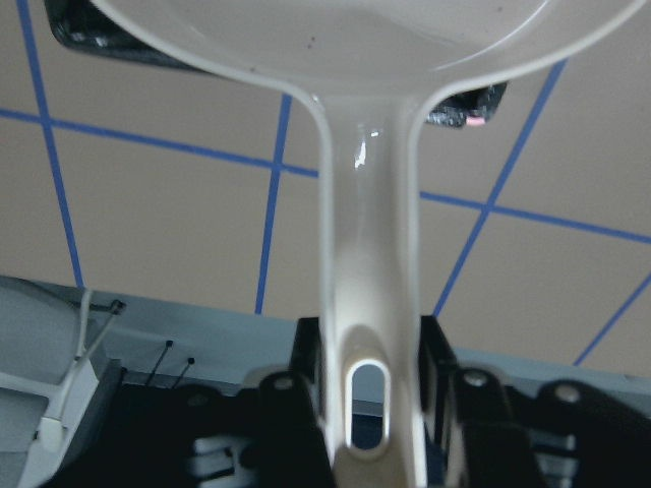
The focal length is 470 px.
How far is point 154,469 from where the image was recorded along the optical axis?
0.275 ft

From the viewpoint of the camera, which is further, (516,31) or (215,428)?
(516,31)

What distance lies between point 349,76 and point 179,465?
0.434 ft

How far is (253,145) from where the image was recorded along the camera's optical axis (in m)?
0.474

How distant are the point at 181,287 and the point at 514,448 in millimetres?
550

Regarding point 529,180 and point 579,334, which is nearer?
point 529,180

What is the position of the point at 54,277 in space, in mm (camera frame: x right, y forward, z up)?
(-342, 584, -42)

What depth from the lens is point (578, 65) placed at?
1.372ft

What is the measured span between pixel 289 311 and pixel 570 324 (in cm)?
35.9

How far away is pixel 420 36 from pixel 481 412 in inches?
5.35

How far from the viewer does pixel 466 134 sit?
460 mm

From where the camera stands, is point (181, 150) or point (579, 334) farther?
point (579, 334)

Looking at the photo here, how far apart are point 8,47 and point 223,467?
48.0cm

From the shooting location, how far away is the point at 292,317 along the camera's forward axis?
60.8 cm

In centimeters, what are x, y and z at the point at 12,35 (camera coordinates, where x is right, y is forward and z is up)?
(-28.6, 42.1, 18.8)

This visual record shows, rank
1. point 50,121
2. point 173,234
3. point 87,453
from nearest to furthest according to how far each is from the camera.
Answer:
point 87,453, point 50,121, point 173,234

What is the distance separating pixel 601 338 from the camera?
61.1 cm

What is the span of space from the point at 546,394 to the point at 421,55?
0.407ft

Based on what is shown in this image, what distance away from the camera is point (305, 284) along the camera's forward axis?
57.3cm

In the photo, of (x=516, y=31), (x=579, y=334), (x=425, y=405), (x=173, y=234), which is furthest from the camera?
(x=579, y=334)

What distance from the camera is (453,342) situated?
620 mm

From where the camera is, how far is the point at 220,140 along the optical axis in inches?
18.58

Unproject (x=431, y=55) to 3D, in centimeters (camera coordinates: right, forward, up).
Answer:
(3.7, 17.2, 6.9)
